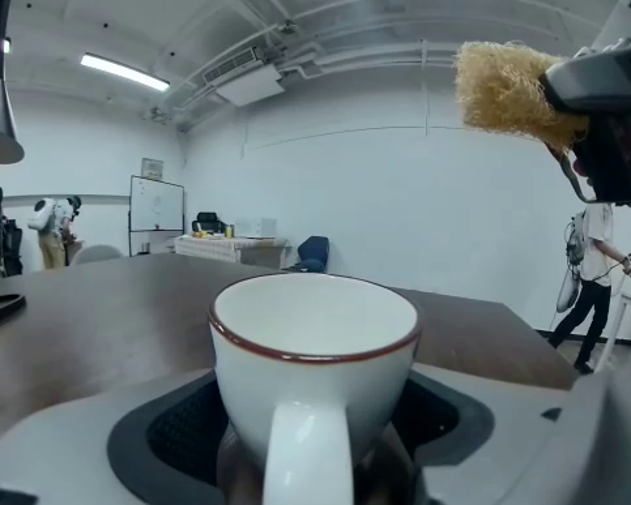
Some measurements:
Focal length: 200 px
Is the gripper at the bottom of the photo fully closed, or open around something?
Open around something
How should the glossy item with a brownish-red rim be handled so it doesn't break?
Gently, without squeezing too hard
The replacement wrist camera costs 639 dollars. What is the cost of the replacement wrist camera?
The replacement wrist camera costs 639 dollars.
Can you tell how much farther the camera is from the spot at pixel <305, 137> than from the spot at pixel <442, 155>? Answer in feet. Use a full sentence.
Relative to the spot at pixel <442, 155>, the spot at pixel <305, 137> is further back by 2 ft.
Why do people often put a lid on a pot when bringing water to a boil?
A lid traps heat and steam, so the water boils sooner.
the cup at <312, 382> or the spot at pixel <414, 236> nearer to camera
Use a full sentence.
Weighing the cup at <312, 382> against the spot at pixel <414, 236> for camera distance, the nearer is the cup at <312, 382>.
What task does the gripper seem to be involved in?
Handling a cup, perhaps cleaning it
